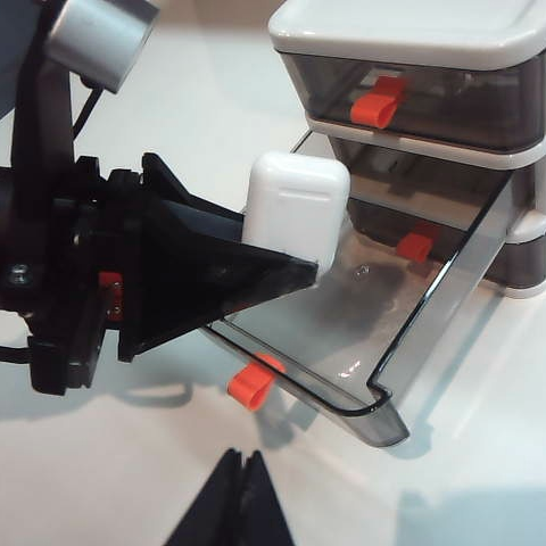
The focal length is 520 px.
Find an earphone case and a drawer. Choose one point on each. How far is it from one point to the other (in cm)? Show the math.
Earphone case: pixel (294, 209), depth ≈ 21.4 cm
Drawer: pixel (424, 320), depth ≈ 20.2 cm
Offset across the image ≈ 6.8 cm
Depth offset = 21.4 - 20.2 = 1.2 cm
Total distance = sqrt(offset across the image^2 + depth offset^2) = sqrt(6.8^2 + 1.2^2) = 6.9 cm
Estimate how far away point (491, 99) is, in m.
0.198
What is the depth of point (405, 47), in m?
0.201
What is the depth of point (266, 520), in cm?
7.9
